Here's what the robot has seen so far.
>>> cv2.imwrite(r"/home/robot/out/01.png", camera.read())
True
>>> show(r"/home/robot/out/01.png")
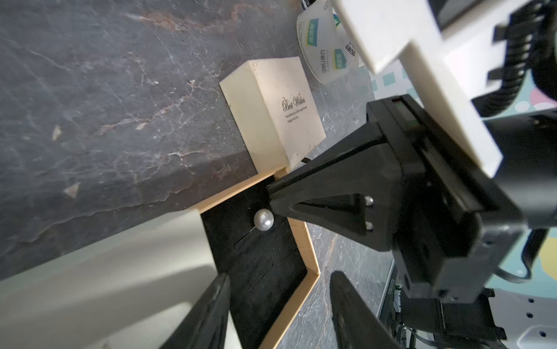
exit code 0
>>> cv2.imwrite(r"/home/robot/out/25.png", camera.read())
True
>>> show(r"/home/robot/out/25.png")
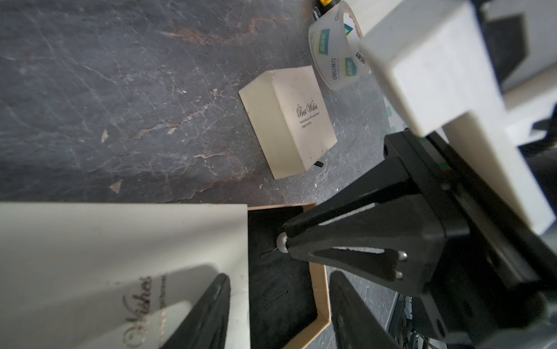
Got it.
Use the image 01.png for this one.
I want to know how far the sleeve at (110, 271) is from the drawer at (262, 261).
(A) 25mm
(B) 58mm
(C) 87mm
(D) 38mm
C
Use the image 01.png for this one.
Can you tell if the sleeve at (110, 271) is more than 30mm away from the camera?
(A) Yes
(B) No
A
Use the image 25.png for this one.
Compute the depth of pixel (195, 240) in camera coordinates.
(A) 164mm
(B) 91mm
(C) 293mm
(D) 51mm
B
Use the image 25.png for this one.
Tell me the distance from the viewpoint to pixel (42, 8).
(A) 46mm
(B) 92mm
B
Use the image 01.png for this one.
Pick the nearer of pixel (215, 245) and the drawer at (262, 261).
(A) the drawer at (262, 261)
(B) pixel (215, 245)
B
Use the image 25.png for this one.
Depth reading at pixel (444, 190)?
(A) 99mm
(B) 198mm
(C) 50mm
A
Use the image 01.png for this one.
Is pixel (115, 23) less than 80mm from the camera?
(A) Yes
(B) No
B
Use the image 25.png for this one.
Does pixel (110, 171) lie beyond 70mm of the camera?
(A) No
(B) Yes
B
